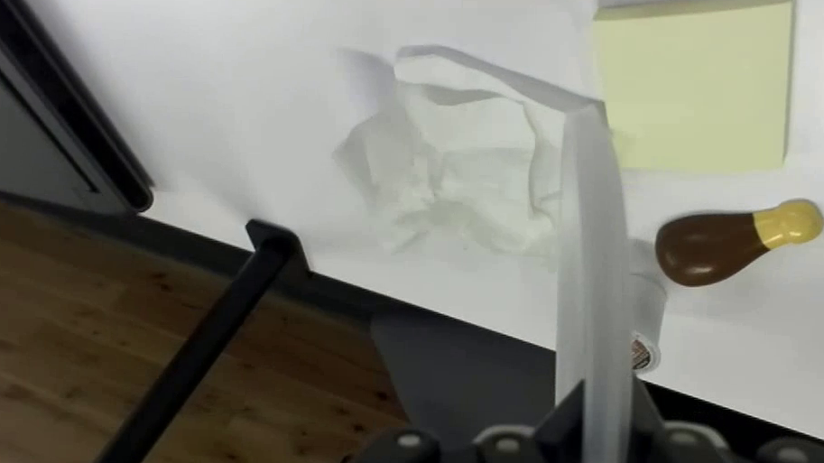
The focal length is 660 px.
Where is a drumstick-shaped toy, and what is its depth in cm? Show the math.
Pixel: (708, 249)
Edge pixels: (655, 256), (820, 232)
Span in the image = sqrt((820 - 655)**2 + (256 - 232)**2) = 167 px
Real span ~ 8.2 cm
Depth = focal length * real span / span in the image = 660 * 8.2 / 167 = 32.4 cm
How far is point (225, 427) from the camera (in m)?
2.158
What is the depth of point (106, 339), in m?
2.329
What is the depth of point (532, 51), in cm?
30.9
